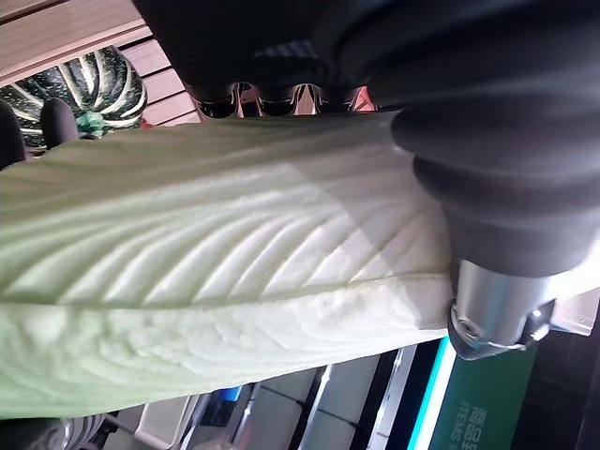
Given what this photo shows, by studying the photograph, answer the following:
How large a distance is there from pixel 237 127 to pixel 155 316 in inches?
2.38

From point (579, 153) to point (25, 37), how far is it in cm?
52.8

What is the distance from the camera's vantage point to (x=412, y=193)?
8.7cm

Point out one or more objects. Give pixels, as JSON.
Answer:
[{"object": "pale leaf", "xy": [233, 253]}]

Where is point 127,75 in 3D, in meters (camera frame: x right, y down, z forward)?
(-0.276, -0.259, 0.455)

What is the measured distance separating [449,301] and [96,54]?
1.744 feet

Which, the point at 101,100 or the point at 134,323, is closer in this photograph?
the point at 134,323

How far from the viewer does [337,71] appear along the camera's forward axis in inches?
3.26

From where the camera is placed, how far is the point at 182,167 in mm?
81

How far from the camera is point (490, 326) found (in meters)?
0.09

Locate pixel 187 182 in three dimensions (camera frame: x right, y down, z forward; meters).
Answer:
(-0.032, -0.016, 0.079)

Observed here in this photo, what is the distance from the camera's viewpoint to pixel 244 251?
85mm

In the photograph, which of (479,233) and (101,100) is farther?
(101,100)

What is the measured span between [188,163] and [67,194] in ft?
0.11

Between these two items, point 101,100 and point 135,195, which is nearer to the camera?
point 135,195

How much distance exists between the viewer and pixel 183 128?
0.09 meters

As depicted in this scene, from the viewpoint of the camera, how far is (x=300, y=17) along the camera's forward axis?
63 mm

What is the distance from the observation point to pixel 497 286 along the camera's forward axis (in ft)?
0.26
